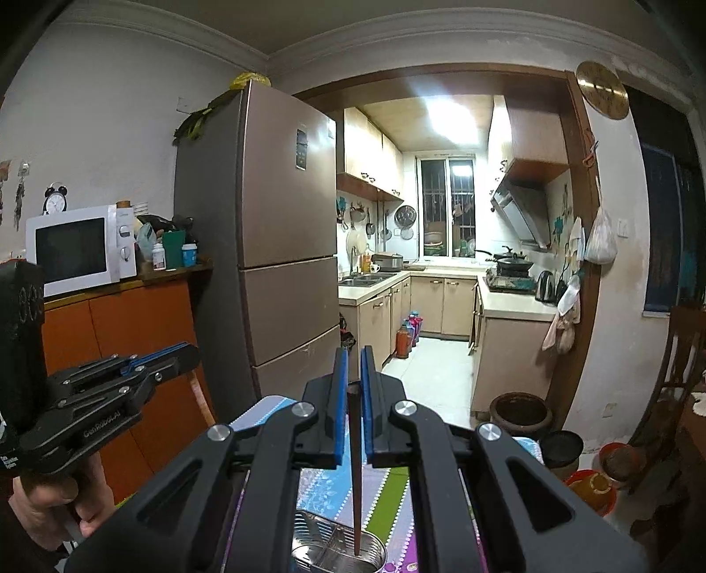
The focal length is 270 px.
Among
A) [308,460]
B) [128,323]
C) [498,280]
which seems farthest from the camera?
[498,280]

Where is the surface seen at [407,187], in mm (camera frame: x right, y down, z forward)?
(685, -1351, 3270)

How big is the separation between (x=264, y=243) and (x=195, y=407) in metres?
0.73

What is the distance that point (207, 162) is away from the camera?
2.875ft

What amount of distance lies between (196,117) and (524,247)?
2.70 meters

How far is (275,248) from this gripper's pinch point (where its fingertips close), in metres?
0.88

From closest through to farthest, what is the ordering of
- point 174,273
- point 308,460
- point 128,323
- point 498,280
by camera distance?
point 308,460, point 128,323, point 174,273, point 498,280

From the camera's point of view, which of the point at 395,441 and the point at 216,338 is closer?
the point at 395,441

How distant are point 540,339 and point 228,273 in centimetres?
161.5

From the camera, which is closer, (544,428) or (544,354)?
(544,428)

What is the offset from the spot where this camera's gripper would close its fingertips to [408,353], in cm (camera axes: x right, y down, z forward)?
(55.3, 59.8, 256.6)

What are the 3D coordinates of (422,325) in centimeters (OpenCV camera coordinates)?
(79.6, 40.1, 310.9)

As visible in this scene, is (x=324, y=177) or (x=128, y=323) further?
(x=324, y=177)

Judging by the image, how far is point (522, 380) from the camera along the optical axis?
139.0 centimetres

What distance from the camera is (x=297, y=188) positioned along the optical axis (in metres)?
1.00

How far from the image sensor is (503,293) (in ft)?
5.88

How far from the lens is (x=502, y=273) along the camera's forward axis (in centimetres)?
191.5

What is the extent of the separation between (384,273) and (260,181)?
214.0 cm

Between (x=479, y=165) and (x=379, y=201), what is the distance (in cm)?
140.1

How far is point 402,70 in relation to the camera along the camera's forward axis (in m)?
1.07

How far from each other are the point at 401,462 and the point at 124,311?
3.102 feet

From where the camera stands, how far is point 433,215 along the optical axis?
10.929 ft

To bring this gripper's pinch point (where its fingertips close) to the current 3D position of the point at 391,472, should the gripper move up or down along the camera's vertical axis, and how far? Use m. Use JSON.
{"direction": "down", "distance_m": 0.339}

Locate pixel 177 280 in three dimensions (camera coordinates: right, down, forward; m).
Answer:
(-0.641, -0.043, 0.831)

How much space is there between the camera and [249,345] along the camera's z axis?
89.0 cm

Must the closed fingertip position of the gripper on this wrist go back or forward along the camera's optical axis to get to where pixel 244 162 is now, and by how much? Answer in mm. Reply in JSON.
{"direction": "forward", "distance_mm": 631}

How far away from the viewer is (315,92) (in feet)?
4.24
